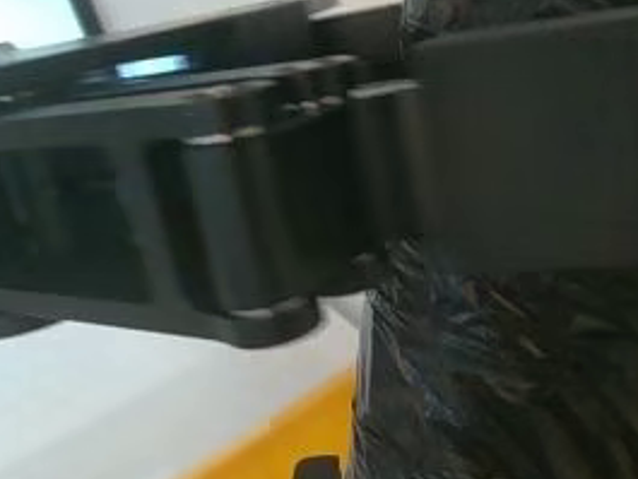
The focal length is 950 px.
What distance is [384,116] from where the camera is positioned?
8.9 cm

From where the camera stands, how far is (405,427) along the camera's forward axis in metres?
0.121

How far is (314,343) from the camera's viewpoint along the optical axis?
24.88 inches

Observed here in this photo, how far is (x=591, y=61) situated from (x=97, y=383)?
2.067ft

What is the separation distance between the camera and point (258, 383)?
0.616 m

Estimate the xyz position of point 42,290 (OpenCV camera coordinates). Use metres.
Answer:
(-0.027, 0.005, 0.098)

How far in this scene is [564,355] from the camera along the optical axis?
104 mm

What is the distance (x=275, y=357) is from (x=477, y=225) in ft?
1.824

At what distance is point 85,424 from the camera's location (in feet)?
2.092

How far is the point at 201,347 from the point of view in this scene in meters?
0.670

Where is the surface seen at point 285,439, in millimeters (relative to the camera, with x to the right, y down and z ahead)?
(-15, 93, 439)

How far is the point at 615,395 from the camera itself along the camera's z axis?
4.17 inches

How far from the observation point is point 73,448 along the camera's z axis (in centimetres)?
62.2

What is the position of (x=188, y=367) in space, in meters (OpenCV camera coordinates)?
(-0.087, 0.088, 0.655)

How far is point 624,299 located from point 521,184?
0.023m
